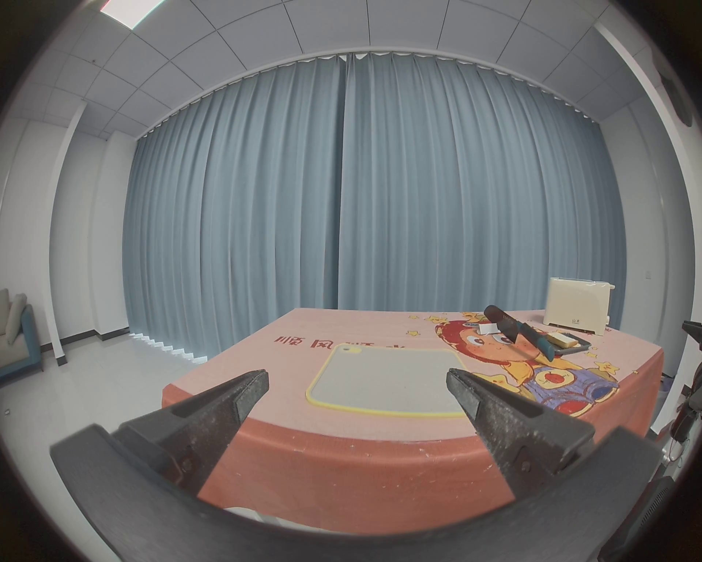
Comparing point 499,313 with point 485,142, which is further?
point 485,142

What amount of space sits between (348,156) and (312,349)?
121.7 centimetres

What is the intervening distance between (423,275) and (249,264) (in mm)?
1226

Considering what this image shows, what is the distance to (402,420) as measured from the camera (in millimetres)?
194

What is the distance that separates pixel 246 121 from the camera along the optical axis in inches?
47.21

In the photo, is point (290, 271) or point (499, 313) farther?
point (290, 271)

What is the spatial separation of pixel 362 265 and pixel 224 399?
46.20 inches

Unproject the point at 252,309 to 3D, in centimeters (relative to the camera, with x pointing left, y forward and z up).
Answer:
(75.4, 136.4, -21.6)

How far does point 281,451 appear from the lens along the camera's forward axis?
15.5 cm

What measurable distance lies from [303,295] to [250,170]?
1051 millimetres

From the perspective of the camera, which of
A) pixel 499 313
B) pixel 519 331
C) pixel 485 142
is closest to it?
pixel 519 331

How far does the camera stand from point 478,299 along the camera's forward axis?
1.148 m

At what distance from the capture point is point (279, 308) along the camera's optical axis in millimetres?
1332

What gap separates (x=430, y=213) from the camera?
1.127m

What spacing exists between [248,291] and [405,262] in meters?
1.147

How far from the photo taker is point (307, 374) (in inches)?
11.74

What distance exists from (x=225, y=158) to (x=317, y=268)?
1.286 m

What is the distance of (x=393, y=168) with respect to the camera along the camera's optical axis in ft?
3.717

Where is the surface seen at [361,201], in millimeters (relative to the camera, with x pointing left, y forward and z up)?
(-66, 1188, 526)

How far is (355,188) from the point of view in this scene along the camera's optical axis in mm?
1172

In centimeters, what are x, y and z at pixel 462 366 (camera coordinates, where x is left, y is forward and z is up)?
(-20.3, 30.1, -15.4)

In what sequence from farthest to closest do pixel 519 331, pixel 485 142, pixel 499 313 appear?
pixel 485 142, pixel 499 313, pixel 519 331

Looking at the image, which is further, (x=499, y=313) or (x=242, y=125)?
(x=242, y=125)
